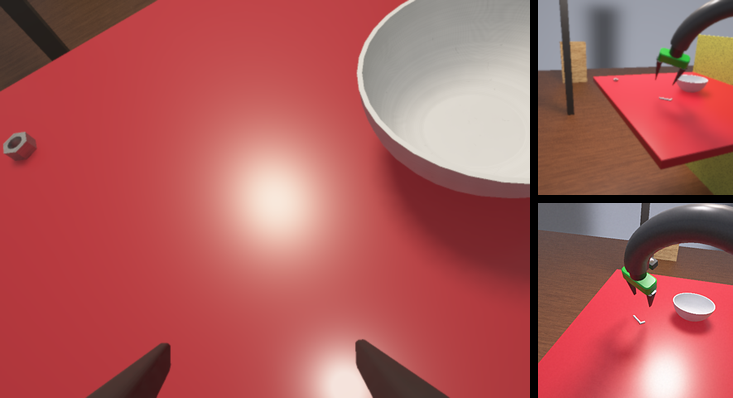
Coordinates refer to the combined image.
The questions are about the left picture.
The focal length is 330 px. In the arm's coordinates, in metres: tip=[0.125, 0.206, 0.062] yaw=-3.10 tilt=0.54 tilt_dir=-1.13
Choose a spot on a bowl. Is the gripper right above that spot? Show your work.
Bowl: pixel (453, 92)
Going straight down, the gripper lands at: (291, 361)
Offset right in the image ≈ 0.139 m
Offset up in the image ≈ 0.185 m
Image right, in the arm's axes = (cos(yaw), sin(yaw)) = (cos(-3.10), sin(-3.10)) = (-0.999, -0.042)
Image up, in the arm's axes = (-sin(yaw), cos(yaw)) = (0.042, -0.999)
Move = offset right · image right + offset up · image up = 0.139 · (-0.999, -0.042) + 0.185 · (0.042, -0.999) = (-0.131, -0.191) m
Target = tip + move = (0.125, 0.206) + (-0.131, -0.191) = (-0.006, 0.015) m
Distance to move = √((-0.131)² + (-0.191)²) = 0.232 m
Lined up (within 0.02 m)? 0.232 ≥ 0.02, so no
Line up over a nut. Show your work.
Nut: pixel (22, 149)
Going straight down, the gripper lands at: (291, 361)
Offset right in the image ≈ -0.265 m
Offset up in the image ≈ 0.202 m
Image right, in the arm's axes = (cos(yaw), sin(yaw)) = (cos(-3.10), sin(-3.10)) = (-0.999, -0.042)
Image up, in the arm's axes = (-sin(yaw), cos(yaw)) = (0.042, -0.999)
Move = offset right · image right + offset up · image up = -0.265 · (-0.999, -0.042) + 0.202 · (0.042, -0.999) = (0.273, -0.191) m
Target = tip + move = (0.125, 0.206) + (0.273, -0.191) = (0.398, 0.015) m
Distance to move = √(0.273² + (-0.191)²) = 0.333 m
Lined up before moving (within 0.02 m)? 0.333 ≥ 0.02, so no
